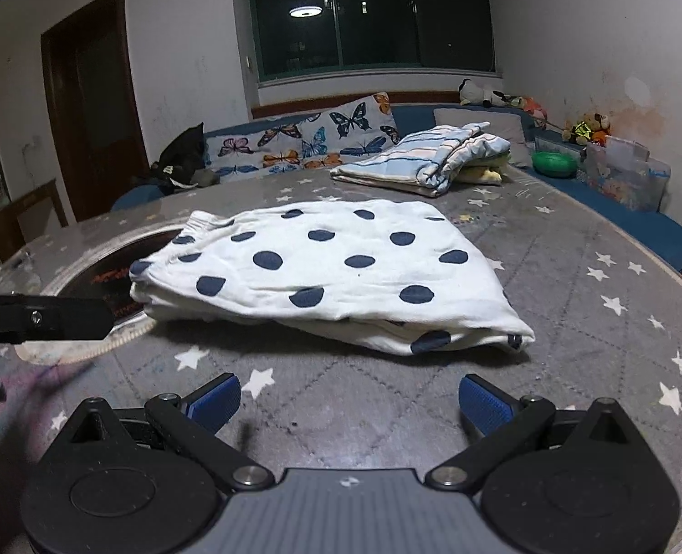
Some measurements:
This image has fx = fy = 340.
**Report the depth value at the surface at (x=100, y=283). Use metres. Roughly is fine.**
~0.33 m

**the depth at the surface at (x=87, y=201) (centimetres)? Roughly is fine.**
~215 cm

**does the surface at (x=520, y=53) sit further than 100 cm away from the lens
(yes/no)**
Yes

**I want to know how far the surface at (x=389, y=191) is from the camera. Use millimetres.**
~450 mm

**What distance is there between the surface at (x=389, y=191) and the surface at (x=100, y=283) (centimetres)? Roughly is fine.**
~40 cm

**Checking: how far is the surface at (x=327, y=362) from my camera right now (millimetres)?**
~191 mm

